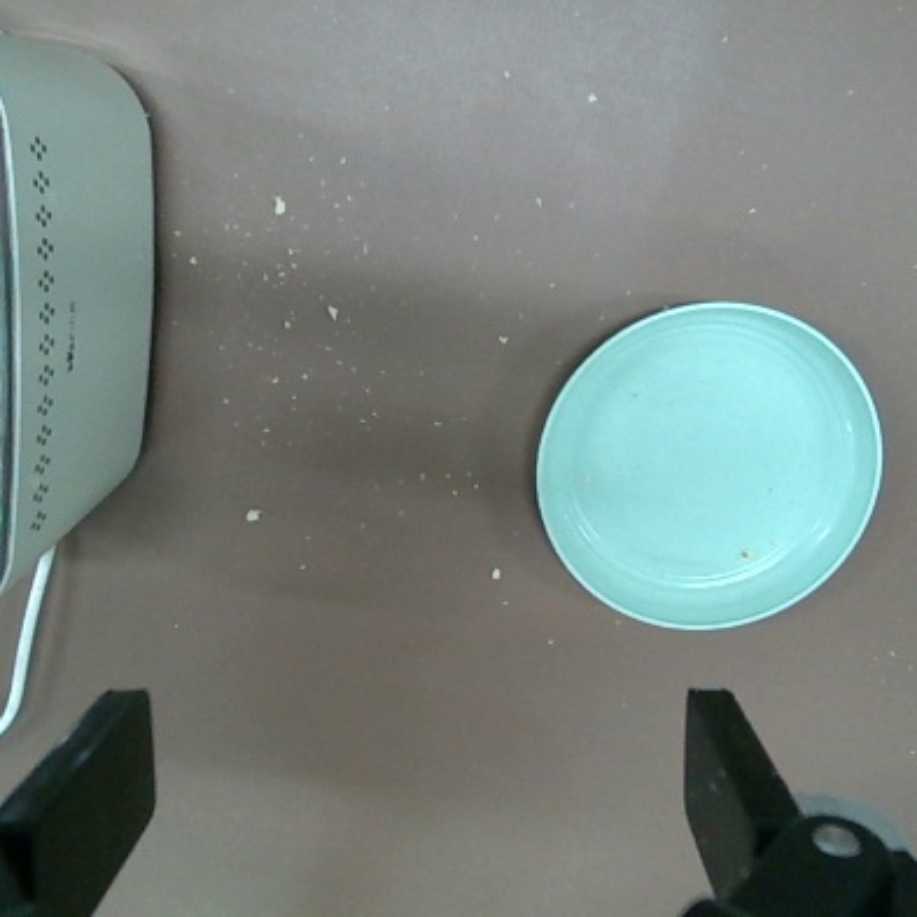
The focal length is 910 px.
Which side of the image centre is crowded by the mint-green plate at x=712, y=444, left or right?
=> right
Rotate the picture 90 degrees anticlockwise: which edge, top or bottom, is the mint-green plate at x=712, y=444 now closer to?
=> top
